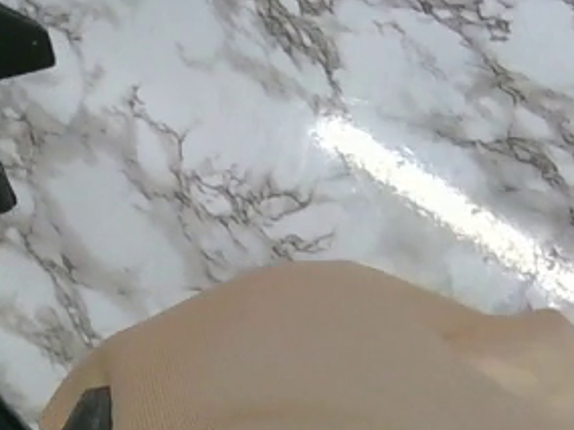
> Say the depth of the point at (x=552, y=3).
Roughly 44.0 cm
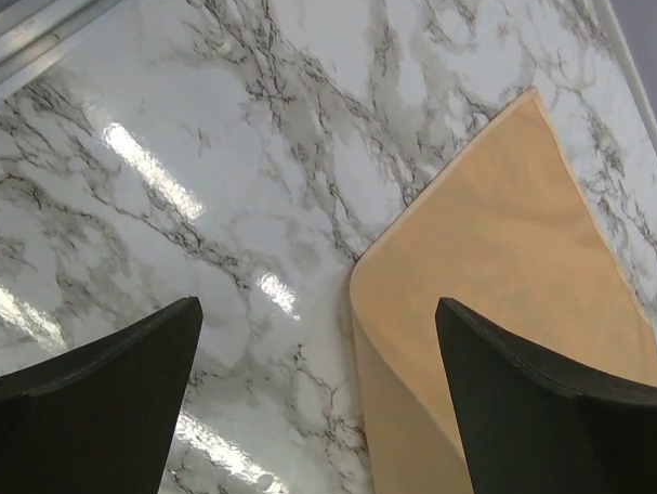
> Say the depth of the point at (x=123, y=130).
Roughly 27.0 cm
